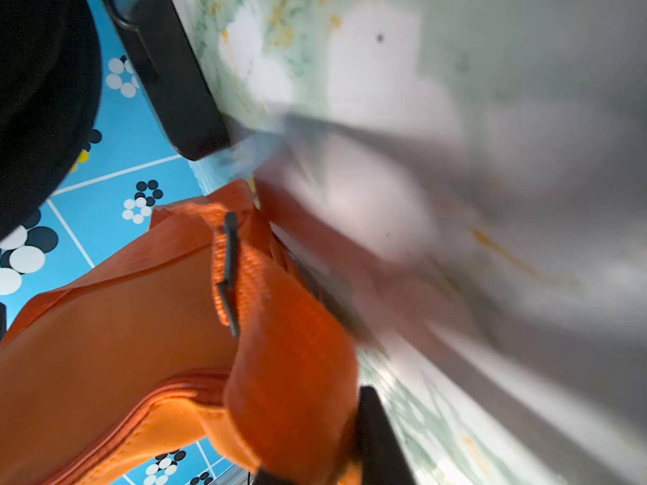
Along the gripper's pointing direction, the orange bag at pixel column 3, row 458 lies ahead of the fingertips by 1 centimetre.
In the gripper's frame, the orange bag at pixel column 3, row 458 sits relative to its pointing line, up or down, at 4 centimetres down.
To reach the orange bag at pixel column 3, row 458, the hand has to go left.
